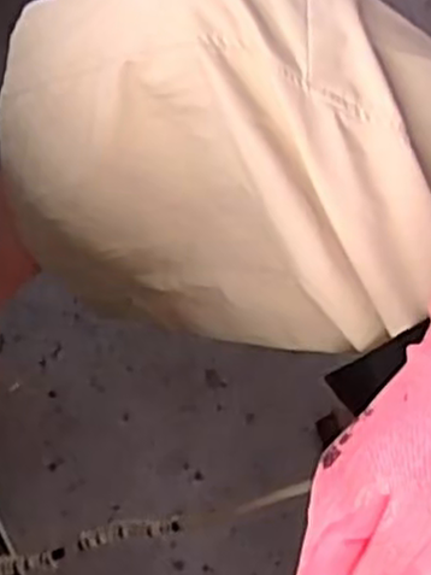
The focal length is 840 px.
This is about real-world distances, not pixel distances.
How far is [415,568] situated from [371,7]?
1.154ft

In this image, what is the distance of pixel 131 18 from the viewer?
1.750ft

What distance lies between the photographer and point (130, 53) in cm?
53.8

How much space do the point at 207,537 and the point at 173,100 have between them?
0.517m

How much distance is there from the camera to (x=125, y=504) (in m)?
0.898

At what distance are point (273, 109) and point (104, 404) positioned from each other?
526 millimetres

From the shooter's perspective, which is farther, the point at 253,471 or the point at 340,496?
the point at 253,471

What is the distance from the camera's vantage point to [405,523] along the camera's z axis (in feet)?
0.954

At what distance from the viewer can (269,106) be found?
495 mm

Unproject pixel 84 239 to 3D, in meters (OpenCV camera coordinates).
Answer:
(-0.097, -0.037, 0.636)

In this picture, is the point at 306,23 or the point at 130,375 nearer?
the point at 306,23

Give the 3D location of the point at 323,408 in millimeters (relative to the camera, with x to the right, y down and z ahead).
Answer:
(118, 129, 937)

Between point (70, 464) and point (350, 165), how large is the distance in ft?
1.792

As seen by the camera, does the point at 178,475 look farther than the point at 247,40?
Yes

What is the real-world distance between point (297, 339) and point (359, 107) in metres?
0.203

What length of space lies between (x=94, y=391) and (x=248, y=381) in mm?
167

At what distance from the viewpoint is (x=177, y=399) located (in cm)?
94.7

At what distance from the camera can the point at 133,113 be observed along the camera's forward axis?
1.839 feet

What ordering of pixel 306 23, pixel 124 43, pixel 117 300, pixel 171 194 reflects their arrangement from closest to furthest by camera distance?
pixel 306 23 < pixel 124 43 < pixel 171 194 < pixel 117 300

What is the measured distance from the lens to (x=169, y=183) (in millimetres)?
596

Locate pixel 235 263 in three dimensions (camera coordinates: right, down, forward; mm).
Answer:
(15, -18, 615)

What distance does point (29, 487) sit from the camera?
35.28 inches

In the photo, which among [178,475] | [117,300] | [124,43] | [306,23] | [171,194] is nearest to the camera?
[306,23]
